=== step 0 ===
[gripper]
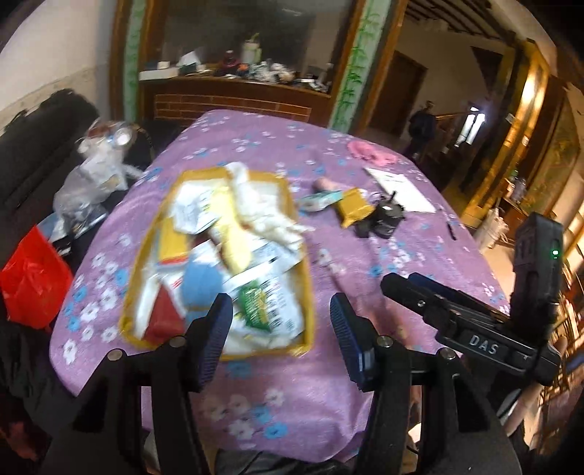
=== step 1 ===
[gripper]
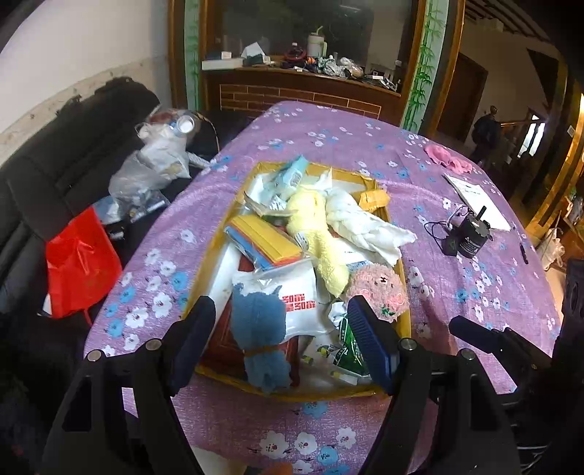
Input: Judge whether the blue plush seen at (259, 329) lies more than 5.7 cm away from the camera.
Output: Yes
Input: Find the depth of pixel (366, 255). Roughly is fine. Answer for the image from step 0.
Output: 35 cm
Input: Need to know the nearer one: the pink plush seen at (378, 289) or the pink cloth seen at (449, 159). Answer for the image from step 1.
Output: The pink plush
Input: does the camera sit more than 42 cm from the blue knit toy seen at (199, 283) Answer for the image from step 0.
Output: No
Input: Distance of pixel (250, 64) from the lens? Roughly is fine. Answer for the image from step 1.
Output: 99 cm
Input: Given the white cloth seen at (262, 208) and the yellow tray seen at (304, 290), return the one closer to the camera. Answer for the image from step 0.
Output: The yellow tray
